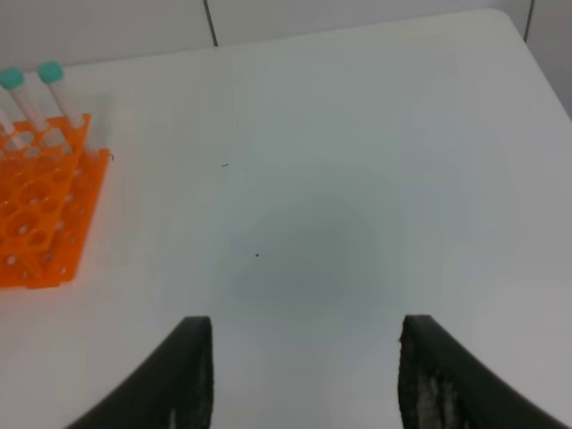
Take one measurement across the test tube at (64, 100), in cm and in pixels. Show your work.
Actual size ≈ 6.6 cm
Edges: (45, 62), (78, 127)
Apparent size = sqrt((78 - 45)^2 + (127 - 62)^2) = 73 px
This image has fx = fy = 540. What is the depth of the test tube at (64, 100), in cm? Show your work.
Distance from the camera = focal length * actual size / apparent size = 540 * 6.6 / 73 = 48.8 cm
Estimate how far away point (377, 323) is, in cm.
40.8
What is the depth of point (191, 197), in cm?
51.6
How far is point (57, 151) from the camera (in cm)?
50.8
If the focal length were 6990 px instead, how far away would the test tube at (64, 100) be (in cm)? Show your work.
Distance from the camera = focal length * actual size / apparent size = 6990 * 6.6 / 73 = 632.0 cm
